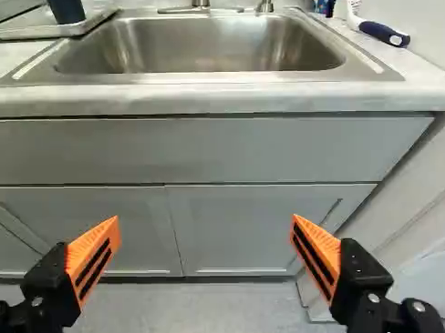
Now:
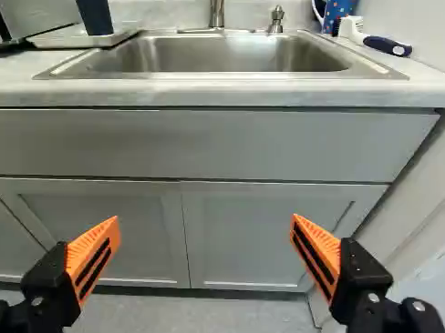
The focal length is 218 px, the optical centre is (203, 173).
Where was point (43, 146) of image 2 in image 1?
[15, 157]
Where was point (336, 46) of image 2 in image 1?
[330, 33]
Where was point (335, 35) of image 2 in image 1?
[329, 15]
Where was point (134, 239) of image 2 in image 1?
[124, 237]
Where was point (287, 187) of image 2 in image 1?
[275, 188]
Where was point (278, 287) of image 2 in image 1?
[268, 272]
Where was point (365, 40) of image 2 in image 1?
[360, 25]
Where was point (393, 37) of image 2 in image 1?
[390, 25]
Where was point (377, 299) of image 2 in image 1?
on the gripper
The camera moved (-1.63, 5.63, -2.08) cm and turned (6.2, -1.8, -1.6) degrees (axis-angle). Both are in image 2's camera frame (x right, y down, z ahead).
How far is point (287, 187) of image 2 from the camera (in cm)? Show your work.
In image 1: (275, 188)
Lens distortion: small
With the camera's turn undone = (275, 188) rotated by (-6.2, 1.8, 1.6) degrees = (283, 214)
Shift in y = 214 - 187 = 27 px
Pixels from centre = 214 - 173 = 41 px
Depth = (focal length × move down - pixels from centre × move ahead) / shift = (218 × 5.63 - 41 × (-2.08)) / 27 = (1227.34 - (-85.28)) / 27 = 1312.62 / 27 = 48.6 cm
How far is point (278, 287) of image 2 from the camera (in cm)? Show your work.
In image 1: (268, 272)
Lens distortion: small
With the camera's turn undone = (268, 272) rotated by (-6.2, 1.8, 1.6) degrees = (276, 305)
Shift in y = 305 - 287 = 18 px
Pixels from centre = 305 - 173 = 132 px
Depth = (focal length × move down - pixels from centre × move ahead) / shift = (218 × 5.63 - 132 × (-2.08)) / 18 = (1227.34 - (-274.56)) / 18 = 1501.9 / 18 = 83.4 cm
